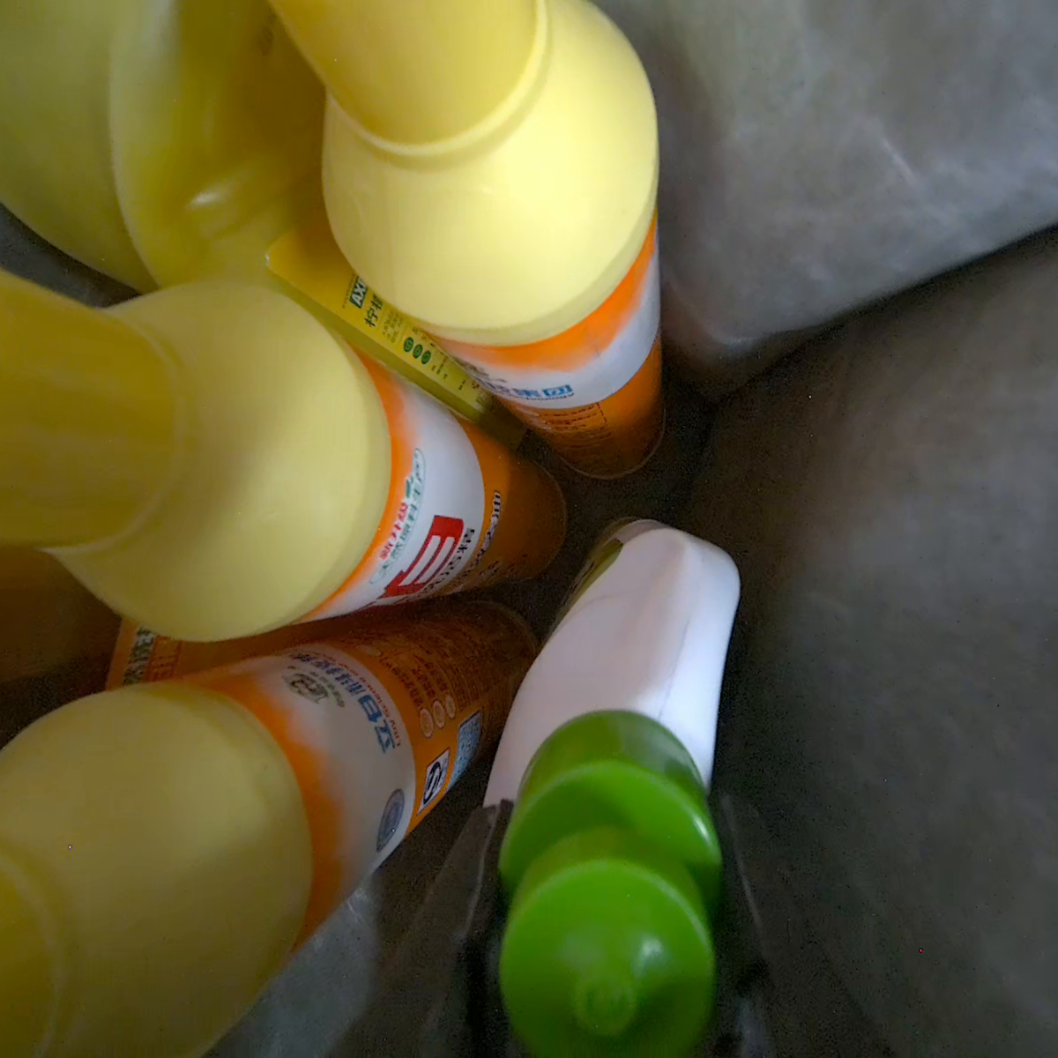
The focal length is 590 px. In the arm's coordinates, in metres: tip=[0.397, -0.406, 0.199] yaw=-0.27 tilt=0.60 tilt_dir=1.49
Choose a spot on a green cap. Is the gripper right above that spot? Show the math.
Green cap: pixel (607, 853)
Where the gripper would land: (601, 842)
Offset right in the image ≈ 0.004 m
Offset up in the image ≈ 0.008 m
Image right, in the arm's axes = (cos(yaw), sin(yaw)) = (cos(-0.27), sin(-0.27)) = (0.964, -0.267)
Image up, in the arm's axes = (-sin(yaw), cos(yaw)) = (0.267, 0.964)
Move = offset right × image right + offset up × image up = 0.004 × (0.964, -0.267) + 0.008 × (0.267, 0.964) = (0.006, 0.007) m
Target = tip + move = (0.397, -0.406) + (0.006, 0.007) = (0.403, -0.399) m
Distance to move = √(0.006² + 0.007²) = 0.009 m
Lined up (within 0.02 m)? 0.009 < 0.02, so yes
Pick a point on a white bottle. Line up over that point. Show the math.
White bottle: pixel (637, 644)
Where the gripper would land: (601, 842)
Offset right in the image ≈ 0.005 m
Offset up in the image ≈ 0.028 m
Image right, in the arm's axes = (cos(yaw), sin(yaw)) = (cos(-0.27), sin(-0.27)) = (0.964, -0.267)
Image up, in the arm's axes = (-sin(yaw), cos(yaw)) = (0.267, 0.964)
Move = offset right × image right + offset up × image up = 0.005 × (0.964, -0.267) + 0.028 × (0.267, 0.964) = (0.012, 0.026) m
Target = tip + move = (0.397, -0.406) + (0.012, 0.026) = (0.409, -0.380) m
Distance to move = √(0.012² + 0.026²) = 0.029 m
Lined up already (within 0.02 m)? 0.029 ≥ 0.02, so no
